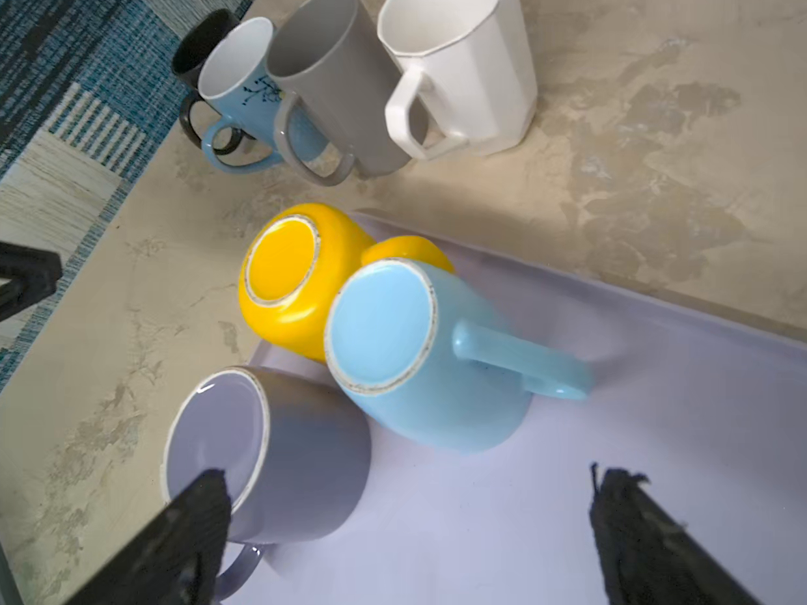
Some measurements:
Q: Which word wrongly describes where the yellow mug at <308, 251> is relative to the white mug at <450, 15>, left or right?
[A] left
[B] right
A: [B]
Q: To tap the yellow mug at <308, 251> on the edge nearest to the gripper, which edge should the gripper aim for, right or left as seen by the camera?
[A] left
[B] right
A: [B]
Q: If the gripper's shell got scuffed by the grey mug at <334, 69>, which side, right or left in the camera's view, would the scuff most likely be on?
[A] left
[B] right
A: [A]
